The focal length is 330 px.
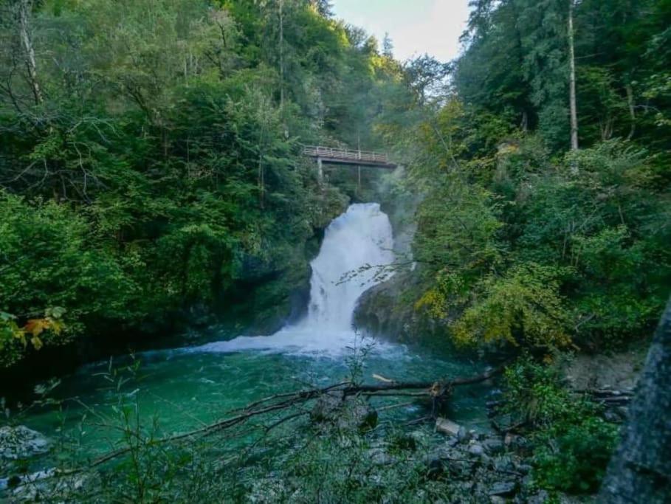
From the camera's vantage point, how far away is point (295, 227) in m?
15.1

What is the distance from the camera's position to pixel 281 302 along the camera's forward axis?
14.0 meters

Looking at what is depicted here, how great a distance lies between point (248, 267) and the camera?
1241 cm

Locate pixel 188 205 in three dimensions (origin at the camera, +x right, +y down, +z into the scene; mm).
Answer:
(-4997, -1582, 11359)

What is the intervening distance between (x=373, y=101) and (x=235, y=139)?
16.6m

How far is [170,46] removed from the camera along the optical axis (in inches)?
464

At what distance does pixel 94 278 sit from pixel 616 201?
38.5 feet

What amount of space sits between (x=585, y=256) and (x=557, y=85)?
23.4ft

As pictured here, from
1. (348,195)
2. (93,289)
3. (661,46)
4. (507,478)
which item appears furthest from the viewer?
(348,195)

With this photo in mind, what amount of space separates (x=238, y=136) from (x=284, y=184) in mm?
2745

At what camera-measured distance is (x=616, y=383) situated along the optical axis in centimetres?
593

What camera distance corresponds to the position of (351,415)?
123 inches

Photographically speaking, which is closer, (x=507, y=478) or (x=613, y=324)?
(x=507, y=478)

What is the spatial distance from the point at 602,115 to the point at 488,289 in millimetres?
9115

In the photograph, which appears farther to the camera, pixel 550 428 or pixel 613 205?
pixel 613 205

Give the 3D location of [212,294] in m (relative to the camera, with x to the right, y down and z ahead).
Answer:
(-4.28, 1.49, 11.59)

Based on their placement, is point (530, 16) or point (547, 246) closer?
point (547, 246)

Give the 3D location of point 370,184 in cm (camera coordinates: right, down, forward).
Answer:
(251, -491, 2416)

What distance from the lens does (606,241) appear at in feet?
20.8

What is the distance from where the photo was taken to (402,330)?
11484mm

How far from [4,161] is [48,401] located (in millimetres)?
10352

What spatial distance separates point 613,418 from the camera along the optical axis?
4316mm

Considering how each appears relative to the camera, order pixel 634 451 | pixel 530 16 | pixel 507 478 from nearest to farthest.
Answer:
1. pixel 634 451
2. pixel 507 478
3. pixel 530 16
